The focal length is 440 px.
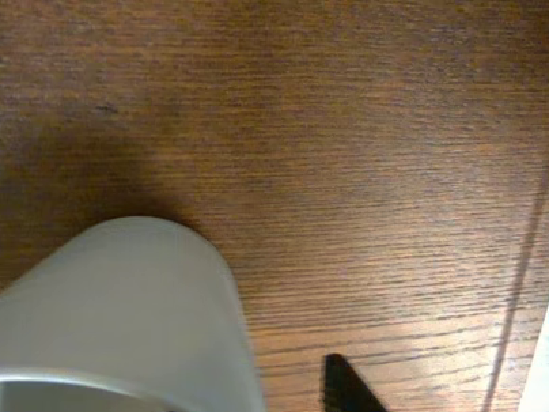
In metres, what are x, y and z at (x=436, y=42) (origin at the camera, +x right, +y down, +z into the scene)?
(0.047, -0.047, 0.127)

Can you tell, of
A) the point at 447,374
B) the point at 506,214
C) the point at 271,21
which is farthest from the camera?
the point at 447,374

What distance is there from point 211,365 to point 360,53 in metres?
0.094

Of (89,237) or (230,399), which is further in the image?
(89,237)

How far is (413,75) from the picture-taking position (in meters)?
0.130

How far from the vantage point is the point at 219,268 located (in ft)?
0.445

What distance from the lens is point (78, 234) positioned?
13.9 cm

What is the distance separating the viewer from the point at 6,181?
13.2cm

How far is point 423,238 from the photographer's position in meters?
0.148

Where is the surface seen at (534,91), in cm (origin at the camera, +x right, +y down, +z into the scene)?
(8.0, -3.5, 13.4)

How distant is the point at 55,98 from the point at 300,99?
7.0 centimetres

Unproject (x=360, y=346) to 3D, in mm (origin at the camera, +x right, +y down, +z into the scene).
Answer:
(32, 52, 161)

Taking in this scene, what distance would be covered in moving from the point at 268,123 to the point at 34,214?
77 mm

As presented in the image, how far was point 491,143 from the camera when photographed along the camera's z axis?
139 millimetres

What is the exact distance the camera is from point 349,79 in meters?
0.129

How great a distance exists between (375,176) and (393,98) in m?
0.024

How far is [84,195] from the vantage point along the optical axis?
5.33 inches

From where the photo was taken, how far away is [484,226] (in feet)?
0.486

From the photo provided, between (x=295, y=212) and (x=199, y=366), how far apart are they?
7.3 centimetres

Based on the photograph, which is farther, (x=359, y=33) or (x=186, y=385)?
(x=359, y=33)

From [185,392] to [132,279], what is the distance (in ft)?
0.114

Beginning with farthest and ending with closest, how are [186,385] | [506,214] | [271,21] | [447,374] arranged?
[447,374]
[506,214]
[271,21]
[186,385]
